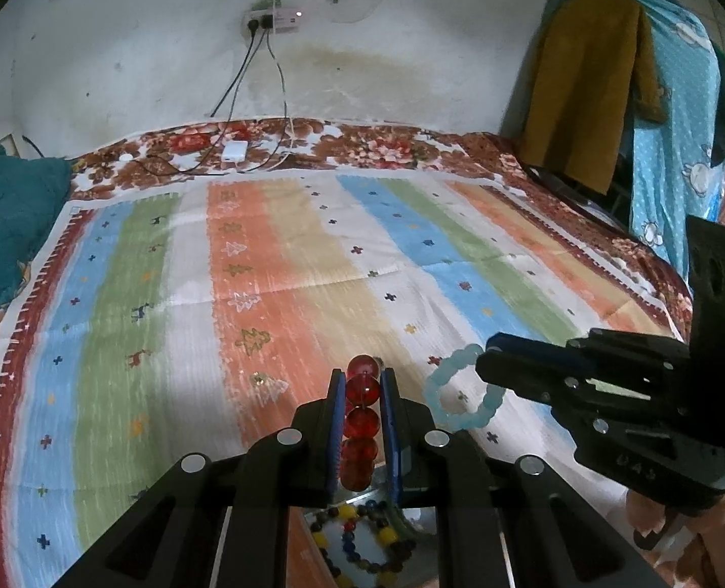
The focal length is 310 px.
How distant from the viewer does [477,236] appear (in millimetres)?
631

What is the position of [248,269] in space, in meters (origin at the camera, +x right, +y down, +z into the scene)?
(-0.165, -0.037, 0.432)

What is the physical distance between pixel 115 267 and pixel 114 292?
2.68 inches

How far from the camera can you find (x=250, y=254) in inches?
18.03

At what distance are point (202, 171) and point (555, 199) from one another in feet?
3.934

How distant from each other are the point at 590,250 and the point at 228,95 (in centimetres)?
121.8

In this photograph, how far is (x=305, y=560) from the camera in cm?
16.9

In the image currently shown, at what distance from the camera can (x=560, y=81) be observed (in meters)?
0.862

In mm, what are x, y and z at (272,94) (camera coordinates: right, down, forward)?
(-298, -667, 850)

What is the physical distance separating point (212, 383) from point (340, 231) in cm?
35.8

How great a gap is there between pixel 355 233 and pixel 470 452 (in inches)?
19.99

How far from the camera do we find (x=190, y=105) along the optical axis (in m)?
0.756

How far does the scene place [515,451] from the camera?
0.856 feet

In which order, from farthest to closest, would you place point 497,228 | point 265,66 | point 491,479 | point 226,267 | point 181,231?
point 265,66
point 497,228
point 181,231
point 226,267
point 491,479

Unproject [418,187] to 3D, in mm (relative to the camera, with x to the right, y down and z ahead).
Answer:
(153, -293, 810)

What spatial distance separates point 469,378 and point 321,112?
1005 mm

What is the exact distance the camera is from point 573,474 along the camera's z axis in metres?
0.235

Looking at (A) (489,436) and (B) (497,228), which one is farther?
(B) (497,228)

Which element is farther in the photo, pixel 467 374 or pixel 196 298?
pixel 196 298

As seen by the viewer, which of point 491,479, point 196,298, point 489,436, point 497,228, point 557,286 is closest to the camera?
point 491,479

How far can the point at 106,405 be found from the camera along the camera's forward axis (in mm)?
224

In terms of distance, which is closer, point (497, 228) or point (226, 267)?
point (226, 267)

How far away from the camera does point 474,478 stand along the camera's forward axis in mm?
60
